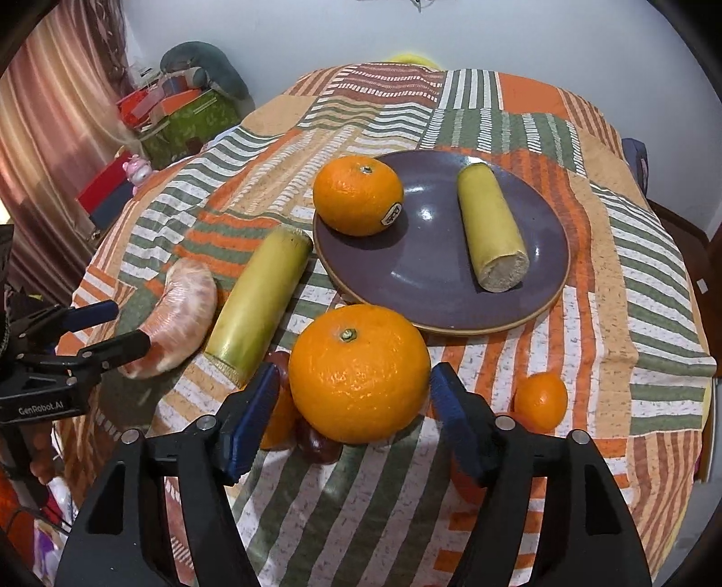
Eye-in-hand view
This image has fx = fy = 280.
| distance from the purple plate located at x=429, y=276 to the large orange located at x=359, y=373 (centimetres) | 9.9 |
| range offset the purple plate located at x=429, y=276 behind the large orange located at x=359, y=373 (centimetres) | 7.6 |
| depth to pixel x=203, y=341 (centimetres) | 18.0 |
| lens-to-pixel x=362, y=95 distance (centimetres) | 37.3 |
